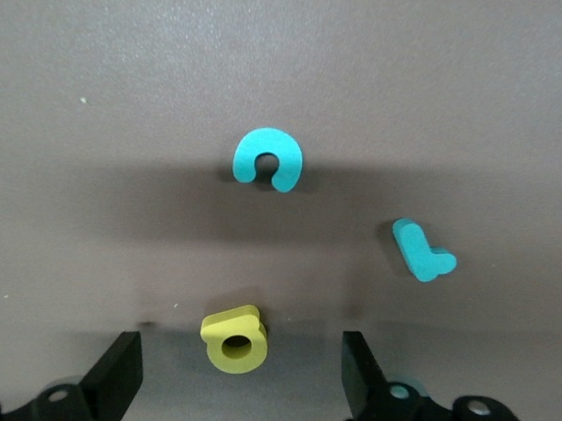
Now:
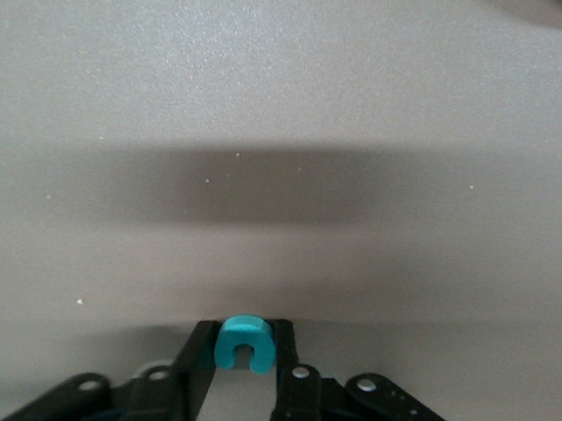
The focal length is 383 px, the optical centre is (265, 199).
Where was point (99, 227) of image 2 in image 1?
[109, 11]
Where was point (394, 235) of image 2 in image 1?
[432, 38]
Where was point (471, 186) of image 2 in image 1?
out of view
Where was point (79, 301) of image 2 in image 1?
[82, 101]
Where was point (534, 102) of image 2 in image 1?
out of view
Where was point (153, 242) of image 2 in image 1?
[167, 32]
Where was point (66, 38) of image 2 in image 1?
out of view
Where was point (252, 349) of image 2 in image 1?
[271, 168]
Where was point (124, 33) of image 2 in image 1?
out of view
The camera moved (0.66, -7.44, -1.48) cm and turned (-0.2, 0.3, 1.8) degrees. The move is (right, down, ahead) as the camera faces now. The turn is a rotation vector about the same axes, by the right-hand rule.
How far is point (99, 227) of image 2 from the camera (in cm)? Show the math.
Match in image 1: (109, 11)
Lens distortion: small
Without the rotation = (109, 11) rotated by (0.2, -0.3, -1.8) degrees = (101, 14)
Parallax in y = 14 - 227 = -213 px
Pixels from centre = 14 - 199 = -185 px
Depth = (focal length * move down - pixels from centre * move ahead) / parallax = (383 * (-7.44) - (-185) * (-1.48)) / (-213) = (-2849.52 - 273.8) / (-213) = -3123.32 / (-213) = 14.7 cm
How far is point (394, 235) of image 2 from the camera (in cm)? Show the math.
Match in image 1: (432, 38)
Lens distortion: small
Without the rotation = (432, 38) rotated by (0.2, -0.3, -1.8) degrees = (425, 32)
Parallax in y = 32 - 235 = -203 px
Pixels from centre = 32 - 199 = -167 px
Depth = (focal length * move down - pixels from centre * move ahead) / parallax = (383 * (-7.44) - (-167) * (-1.48)) / (-203) = (-2849.52 - 247.16) / (-203) = -3096.68 / (-203) = 15.3 cm
